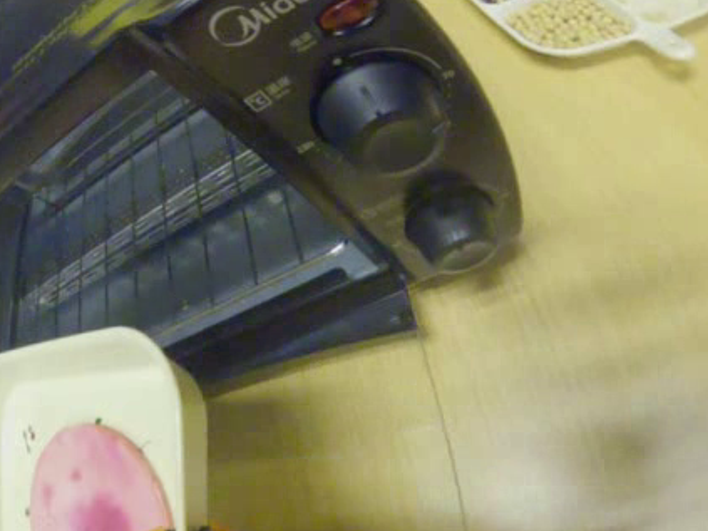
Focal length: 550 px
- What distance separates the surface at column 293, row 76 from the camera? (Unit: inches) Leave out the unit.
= 5.2
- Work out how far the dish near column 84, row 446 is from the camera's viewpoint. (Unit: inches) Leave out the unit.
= 6.3
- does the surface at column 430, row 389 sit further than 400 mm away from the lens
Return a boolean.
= False
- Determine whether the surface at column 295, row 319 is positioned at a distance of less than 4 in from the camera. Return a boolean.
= False
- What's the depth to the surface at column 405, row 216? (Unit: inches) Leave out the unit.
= 7.9
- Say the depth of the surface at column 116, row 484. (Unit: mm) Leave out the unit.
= 149
